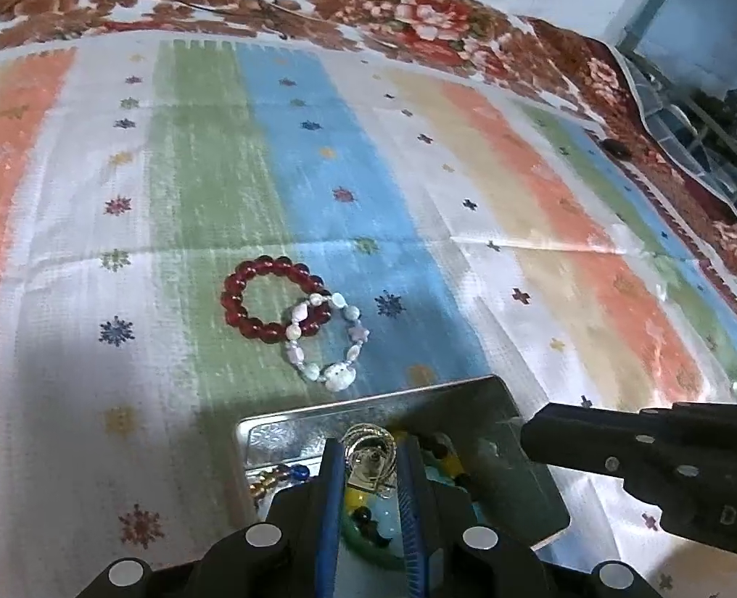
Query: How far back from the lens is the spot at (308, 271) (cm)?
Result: Approximately 32.0 centimetres
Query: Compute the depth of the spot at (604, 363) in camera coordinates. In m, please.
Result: Approximately 0.374 metres
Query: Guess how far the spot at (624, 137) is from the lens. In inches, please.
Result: Approximately 37.2 inches
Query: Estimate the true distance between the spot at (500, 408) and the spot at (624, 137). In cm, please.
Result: Approximately 104.0 centimetres
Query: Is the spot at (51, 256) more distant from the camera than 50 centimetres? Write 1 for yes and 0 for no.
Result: 0
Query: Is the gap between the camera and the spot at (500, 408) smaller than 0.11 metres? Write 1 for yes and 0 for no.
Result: 0
